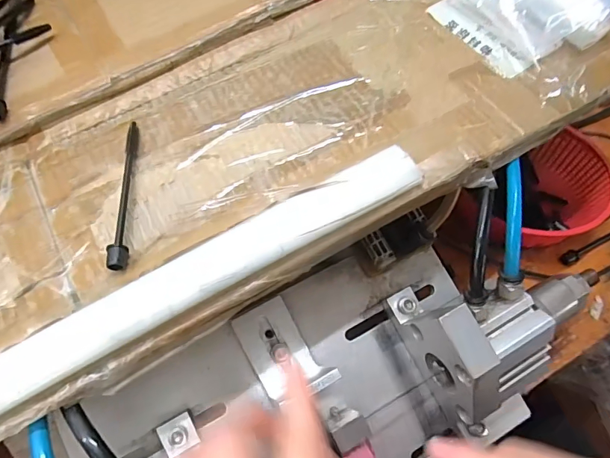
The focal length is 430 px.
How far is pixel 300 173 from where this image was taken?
0.819 ft

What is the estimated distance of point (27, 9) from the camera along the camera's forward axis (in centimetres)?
30.8

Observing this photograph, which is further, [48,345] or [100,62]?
[100,62]

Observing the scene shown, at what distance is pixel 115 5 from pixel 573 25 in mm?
314

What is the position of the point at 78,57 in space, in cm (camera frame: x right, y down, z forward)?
(-15.2, -11.5, 28.8)

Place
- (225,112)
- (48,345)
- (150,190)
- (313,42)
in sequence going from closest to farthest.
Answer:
1. (48,345)
2. (150,190)
3. (225,112)
4. (313,42)

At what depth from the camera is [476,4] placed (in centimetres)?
30.7

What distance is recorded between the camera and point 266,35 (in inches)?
12.30

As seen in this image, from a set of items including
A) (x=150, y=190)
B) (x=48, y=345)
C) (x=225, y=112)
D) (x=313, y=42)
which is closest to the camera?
(x=48, y=345)

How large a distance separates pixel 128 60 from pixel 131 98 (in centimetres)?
2.6

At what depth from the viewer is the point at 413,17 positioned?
0.315 m

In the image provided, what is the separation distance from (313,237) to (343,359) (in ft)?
0.371

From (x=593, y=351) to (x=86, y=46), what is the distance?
2.289 ft

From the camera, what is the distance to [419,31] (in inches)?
12.12

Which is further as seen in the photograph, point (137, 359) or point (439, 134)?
point (439, 134)

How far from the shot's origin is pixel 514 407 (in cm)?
30.3

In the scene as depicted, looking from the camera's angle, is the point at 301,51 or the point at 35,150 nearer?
the point at 35,150

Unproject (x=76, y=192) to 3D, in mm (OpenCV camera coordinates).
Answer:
(-135, -21, 250)

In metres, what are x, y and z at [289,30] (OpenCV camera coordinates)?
(-0.012, -0.144, 0.314)

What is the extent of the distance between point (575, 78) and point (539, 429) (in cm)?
43.1

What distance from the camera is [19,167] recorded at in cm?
26.1

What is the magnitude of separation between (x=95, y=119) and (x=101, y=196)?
0.205 ft

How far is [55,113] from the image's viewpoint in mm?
273
